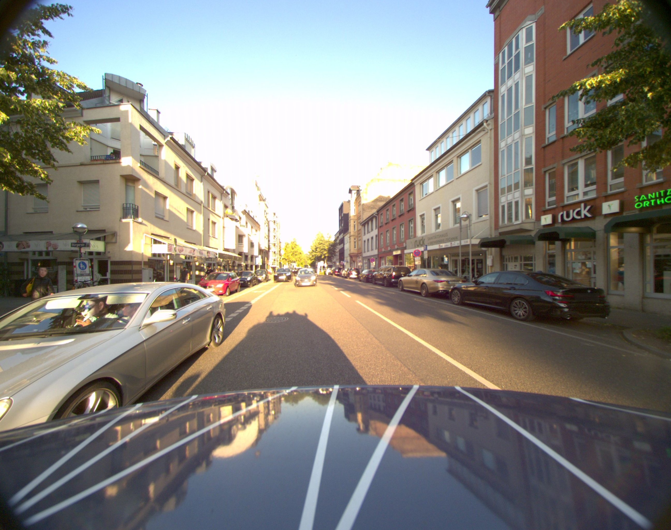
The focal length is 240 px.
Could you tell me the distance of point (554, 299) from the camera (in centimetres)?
597

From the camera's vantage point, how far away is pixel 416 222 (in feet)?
73.9

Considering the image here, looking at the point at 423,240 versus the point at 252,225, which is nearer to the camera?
the point at 423,240

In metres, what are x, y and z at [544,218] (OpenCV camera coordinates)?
(9.04, -2.12, 10.28)

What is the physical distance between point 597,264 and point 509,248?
3987 mm

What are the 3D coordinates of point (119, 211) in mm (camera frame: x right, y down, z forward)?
(-11806, -3033, 12816)

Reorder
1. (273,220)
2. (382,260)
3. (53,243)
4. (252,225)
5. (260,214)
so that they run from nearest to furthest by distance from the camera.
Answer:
(53,243)
(382,260)
(252,225)
(260,214)
(273,220)

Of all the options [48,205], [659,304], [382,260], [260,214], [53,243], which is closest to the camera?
[659,304]

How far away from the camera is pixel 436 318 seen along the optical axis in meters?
7.33

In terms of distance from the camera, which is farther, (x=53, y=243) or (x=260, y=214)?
(x=260, y=214)

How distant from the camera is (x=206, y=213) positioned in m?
22.4

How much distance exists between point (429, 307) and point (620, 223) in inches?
237

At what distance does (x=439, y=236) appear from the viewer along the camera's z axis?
54.4 feet

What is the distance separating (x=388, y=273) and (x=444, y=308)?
31.4ft

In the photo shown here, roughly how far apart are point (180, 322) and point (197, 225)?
20.0 metres

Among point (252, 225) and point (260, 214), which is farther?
point (260, 214)

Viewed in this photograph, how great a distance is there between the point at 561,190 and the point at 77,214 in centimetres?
2390

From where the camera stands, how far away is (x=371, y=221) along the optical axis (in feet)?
126

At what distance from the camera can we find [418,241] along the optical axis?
19.6 m

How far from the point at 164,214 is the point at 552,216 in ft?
71.3

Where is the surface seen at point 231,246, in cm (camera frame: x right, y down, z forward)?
(-1253, -249, 2792)

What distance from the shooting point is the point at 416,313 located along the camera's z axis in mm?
8261

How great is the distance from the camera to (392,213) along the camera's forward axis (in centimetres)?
2898
